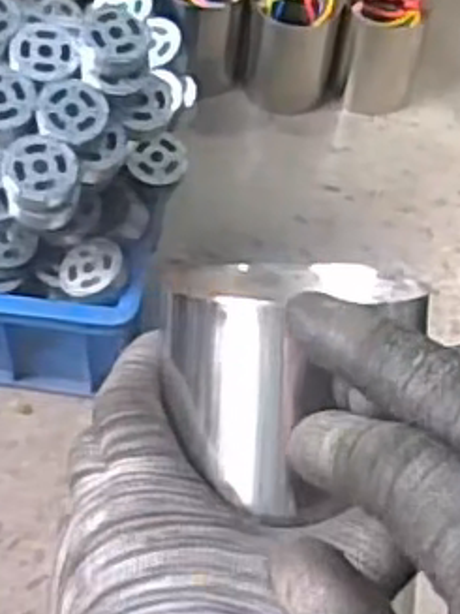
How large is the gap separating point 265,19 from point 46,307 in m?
0.389

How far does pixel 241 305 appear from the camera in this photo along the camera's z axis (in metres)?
0.365

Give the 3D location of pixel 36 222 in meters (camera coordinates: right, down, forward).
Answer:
(-0.143, -0.063, 0.811)

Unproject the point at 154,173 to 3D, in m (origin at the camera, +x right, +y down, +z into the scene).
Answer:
(-0.062, -0.110, 0.899)

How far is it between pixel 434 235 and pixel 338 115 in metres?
0.182

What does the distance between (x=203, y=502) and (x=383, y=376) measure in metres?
0.081

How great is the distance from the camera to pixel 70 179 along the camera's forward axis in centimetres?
79.0

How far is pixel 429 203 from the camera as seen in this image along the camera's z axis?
111.7 cm

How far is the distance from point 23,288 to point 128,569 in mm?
572

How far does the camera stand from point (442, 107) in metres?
1.179

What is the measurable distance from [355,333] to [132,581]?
102 mm

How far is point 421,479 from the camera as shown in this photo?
0.895 ft

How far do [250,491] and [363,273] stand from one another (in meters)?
0.087

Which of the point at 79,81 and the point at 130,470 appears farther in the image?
the point at 79,81

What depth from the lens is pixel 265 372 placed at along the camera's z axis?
370 millimetres

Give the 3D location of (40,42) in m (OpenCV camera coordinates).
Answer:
(-0.143, -0.200, 0.818)

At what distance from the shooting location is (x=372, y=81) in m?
1.159

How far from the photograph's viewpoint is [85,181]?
82.8cm

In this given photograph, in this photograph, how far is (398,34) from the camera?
112.0cm
